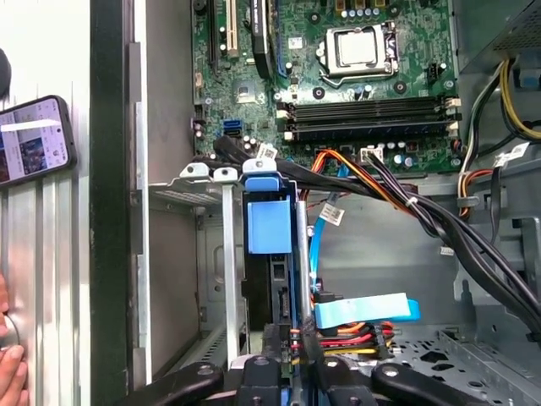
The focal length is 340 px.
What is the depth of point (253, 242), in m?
0.17
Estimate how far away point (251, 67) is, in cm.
32.2
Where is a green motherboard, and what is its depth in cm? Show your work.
Position in the image: (230, 89)
Edges: (194, 87), (456, 87)
Size in the image = 456 - 194 = 262 px
Actual size ≈ 24.4 cm
Depth = focal length * actual size / size in the image = 340 * 24.4 / 262 = 31.7 cm
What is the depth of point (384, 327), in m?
0.17
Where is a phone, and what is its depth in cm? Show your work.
Position in the image: (36, 134)
Edges: (24, 103), (40, 177)
Size in the image = sqrt((40 - 24)^2 + (177 - 103)^2) = 76 px
Actual size ≈ 8.0 cm
Depth = focal length * actual size / size in the image = 340 * 8.0 / 76 = 35.8 cm
